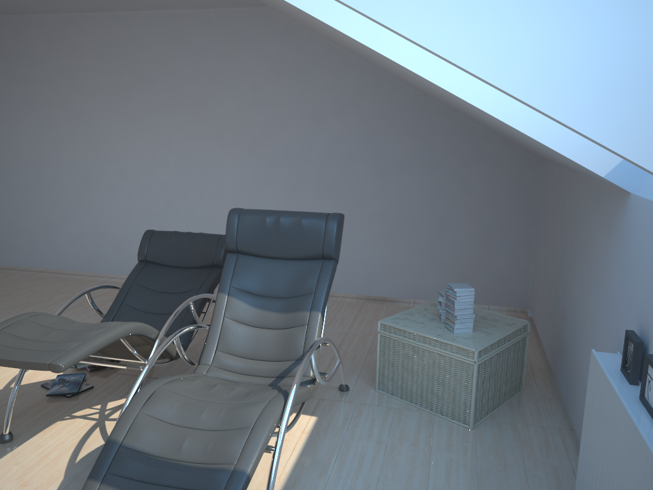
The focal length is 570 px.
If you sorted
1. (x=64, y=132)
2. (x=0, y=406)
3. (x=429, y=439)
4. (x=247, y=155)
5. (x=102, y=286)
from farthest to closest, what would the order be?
1. (x=64, y=132)
2. (x=247, y=155)
3. (x=102, y=286)
4. (x=0, y=406)
5. (x=429, y=439)

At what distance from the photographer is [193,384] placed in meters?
2.81

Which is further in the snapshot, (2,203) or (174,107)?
(2,203)

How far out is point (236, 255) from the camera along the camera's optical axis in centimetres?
359

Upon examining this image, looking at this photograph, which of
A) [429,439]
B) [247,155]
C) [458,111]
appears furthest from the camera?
[247,155]

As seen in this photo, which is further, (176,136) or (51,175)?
(51,175)

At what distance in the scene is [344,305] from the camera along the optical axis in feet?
18.9

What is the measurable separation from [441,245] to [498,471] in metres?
2.96

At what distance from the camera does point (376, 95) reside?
5558 mm

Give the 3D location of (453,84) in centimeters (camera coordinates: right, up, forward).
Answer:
(59, 75, 265)

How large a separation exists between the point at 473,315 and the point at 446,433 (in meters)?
0.74

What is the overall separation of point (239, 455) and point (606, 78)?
1880mm

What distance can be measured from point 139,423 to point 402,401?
6.08 ft

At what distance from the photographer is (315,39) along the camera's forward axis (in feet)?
18.3

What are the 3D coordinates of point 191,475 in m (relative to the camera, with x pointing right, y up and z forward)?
(-0.53, -0.91, 2.24)

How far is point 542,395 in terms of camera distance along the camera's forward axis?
387cm

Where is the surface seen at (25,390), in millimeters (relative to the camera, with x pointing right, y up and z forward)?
(-2028, -983, 3814)

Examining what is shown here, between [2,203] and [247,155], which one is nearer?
[247,155]

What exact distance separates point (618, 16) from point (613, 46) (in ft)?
0.21

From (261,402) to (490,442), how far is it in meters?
1.49

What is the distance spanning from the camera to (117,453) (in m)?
2.34

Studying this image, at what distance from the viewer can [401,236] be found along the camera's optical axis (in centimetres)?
577

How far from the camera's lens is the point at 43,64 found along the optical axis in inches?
249
